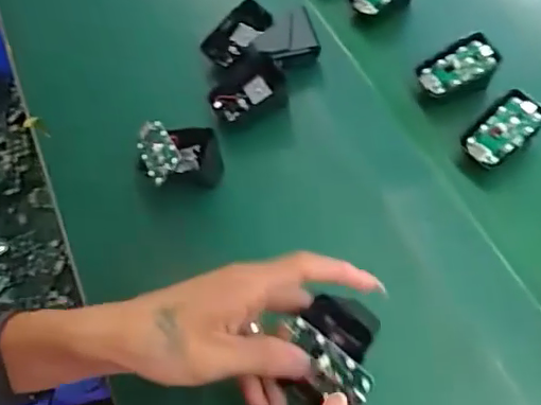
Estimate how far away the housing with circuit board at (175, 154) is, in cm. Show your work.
Endpoints: (138, 154), (221, 154)
Actual size ~ 6.8 cm
Apparent size = 221 - 138 = 83 px
Focal length ~ 590 px
Depth = focal length * actual size / apparent size = 590 * 6.8 / 83 = 48.3 cm
